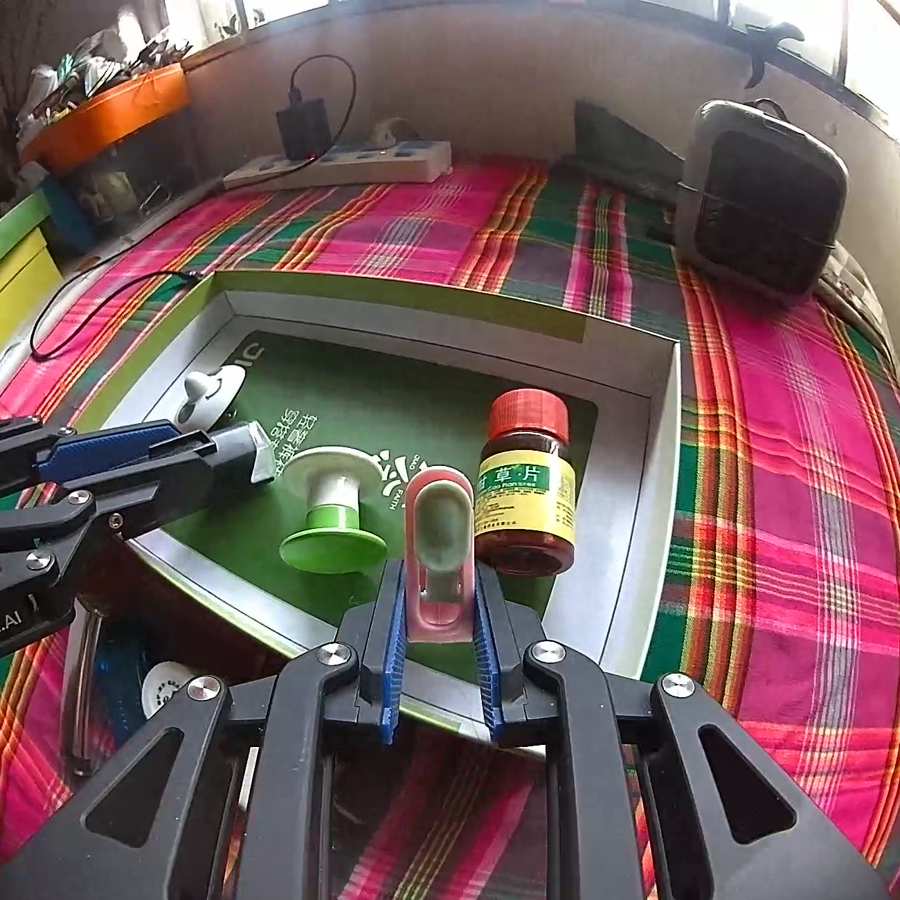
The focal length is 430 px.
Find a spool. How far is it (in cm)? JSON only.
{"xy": [331, 479], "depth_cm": 13.2}
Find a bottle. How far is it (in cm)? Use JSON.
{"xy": [527, 476], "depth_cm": 12.0}
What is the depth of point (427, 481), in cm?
10.4
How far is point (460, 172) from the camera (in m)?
0.35
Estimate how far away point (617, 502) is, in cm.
14.6
